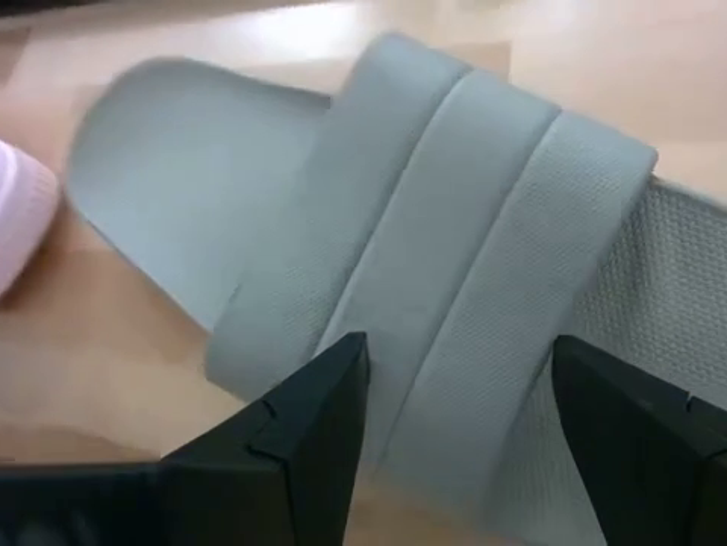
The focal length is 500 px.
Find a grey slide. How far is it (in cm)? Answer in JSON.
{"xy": [418, 211], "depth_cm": 11.0}
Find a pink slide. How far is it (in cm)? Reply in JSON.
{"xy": [0, 188], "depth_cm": 19.5}
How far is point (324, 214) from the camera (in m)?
0.12
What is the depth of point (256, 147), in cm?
14.1
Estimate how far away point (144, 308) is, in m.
0.20
